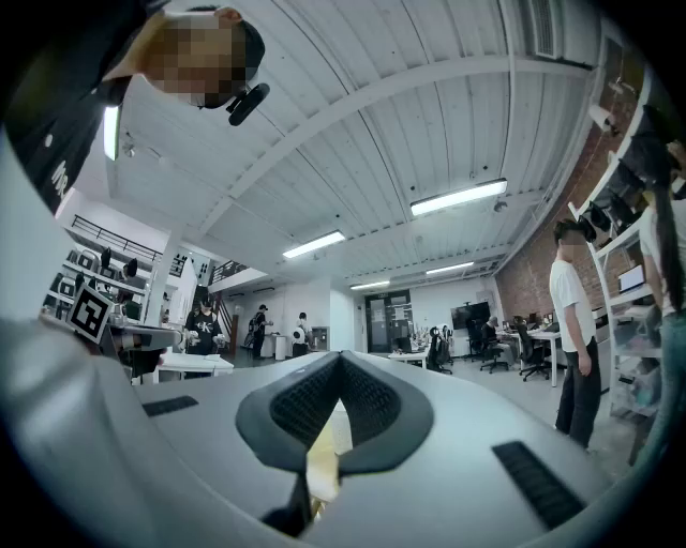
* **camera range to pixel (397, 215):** 2.6 m
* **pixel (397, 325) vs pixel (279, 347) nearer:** pixel (279, 347)
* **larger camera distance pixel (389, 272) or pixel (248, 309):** pixel (248, 309)
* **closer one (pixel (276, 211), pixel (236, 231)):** pixel (276, 211)
